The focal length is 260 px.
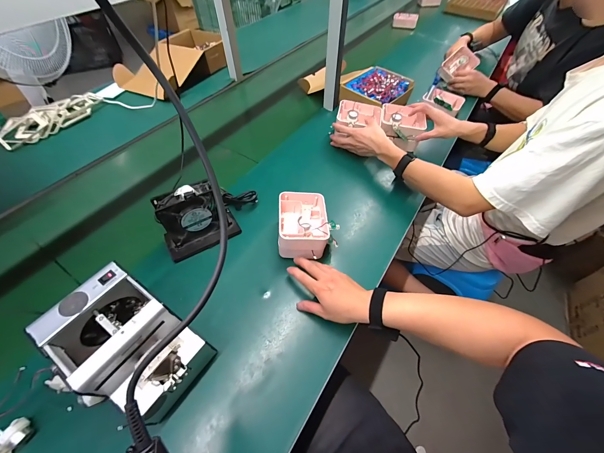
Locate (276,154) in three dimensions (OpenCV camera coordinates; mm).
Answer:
(-73, -208, 748)

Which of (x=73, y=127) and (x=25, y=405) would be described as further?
(x=73, y=127)

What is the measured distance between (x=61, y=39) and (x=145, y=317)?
118.7cm

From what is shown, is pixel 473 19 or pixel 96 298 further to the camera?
pixel 473 19

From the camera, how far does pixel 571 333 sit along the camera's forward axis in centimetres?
111.1

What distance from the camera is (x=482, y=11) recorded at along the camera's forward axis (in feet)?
4.929

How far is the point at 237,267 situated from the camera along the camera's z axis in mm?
548

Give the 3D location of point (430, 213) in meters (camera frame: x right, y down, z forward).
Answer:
(0.439, -0.045, 0.886)

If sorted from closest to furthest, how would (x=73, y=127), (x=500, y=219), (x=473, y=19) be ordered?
(x=500, y=219) → (x=73, y=127) → (x=473, y=19)

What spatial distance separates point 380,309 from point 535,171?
1.233ft

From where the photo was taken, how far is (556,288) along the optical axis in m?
1.195

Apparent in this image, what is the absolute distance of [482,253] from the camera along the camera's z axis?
74.3 centimetres

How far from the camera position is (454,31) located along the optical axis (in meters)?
1.725

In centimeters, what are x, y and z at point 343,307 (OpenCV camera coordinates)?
(7.1, 13.8, 44.5)

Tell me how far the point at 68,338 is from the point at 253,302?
278 mm

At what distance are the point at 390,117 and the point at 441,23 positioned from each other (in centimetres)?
149.4

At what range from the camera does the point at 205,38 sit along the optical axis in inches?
48.18

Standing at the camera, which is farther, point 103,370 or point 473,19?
point 473,19

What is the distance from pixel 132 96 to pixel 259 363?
1.087 m

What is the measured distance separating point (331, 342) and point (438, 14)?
2.149 meters

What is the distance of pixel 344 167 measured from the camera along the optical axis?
756 millimetres

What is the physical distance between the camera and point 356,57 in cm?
157.0

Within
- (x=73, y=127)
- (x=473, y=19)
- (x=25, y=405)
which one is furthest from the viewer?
(x=473, y=19)
